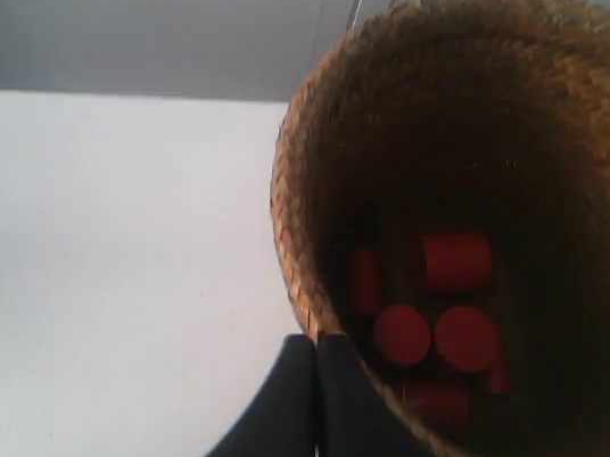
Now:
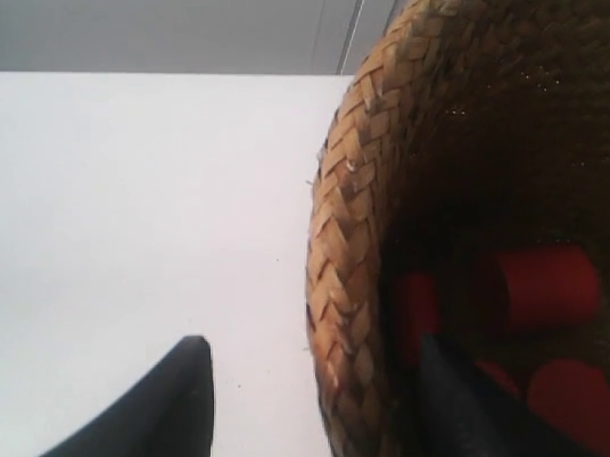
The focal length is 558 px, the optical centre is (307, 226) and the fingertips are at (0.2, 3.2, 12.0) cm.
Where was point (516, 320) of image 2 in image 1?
[431, 279]
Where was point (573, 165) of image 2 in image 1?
[468, 166]
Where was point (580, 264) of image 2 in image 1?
[480, 242]
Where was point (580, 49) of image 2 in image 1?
[450, 79]
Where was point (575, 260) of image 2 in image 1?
[476, 240]
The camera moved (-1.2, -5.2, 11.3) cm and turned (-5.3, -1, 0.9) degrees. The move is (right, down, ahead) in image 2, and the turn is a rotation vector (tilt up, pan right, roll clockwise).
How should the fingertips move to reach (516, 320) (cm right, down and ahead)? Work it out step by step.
Same point in image 1: (431, 279)
Lens distortion: small
With the camera's turn undone = (431, 279) rotated by (5.3, 1, -0.9) degrees = (441, 225)
Parallax in y = 225 - 320 = -95 px
Pixels from centre = 225 - 226 = -1 px
Depth = (focal length * move down - pixels from centre * move ahead) / parallax = (558 * (-5.2) - (-1) * 11.3) / (-95) = (-2901.6 - (-11.3)) / (-95) = -2890.3 / (-95) = 30.4 cm
Right of the camera ≈ 11.2 cm
Down from the camera ≈ 5.1 cm
From the fingertips = (right, down, depth) - fingertips = (11.2, 5.1, 30.4) - (0.2, 3.2, 12.0) = (11.0, 1.9, 18.4) cm
If I closed now, would that point be between the fingertips? no
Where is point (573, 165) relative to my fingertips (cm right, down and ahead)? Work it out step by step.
Same point in image 1: (468, 166)
Lens distortion: small
With the camera's turn undone = (468, 166) rotated by (5.3, 1, -0.9) degrees = (480, 110)
Parallax in x = 480 - 573 = -93 px
Pixels from centre = 480 - 307 = 173 px
Depth = (focal length * move right - pixels from centre * move ahead) / parallax = (558 * (-1.2) - 173 * 11.3) / (-93) = (-669.6 - 1954.9) / (-93) = -2624.5 / (-93) = 28.2 cm
Right of the camera ≈ 13.3 cm
Down from the camera ≈ -3.0 cm
From the fingertips = (right, down, depth) - fingertips = (13.3, -3.0, 28.2) - (0.2, 3.2, 12.0) = (13.1, -6.2, 16.2) cm
If I closed now, would that point be between the fingertips? no
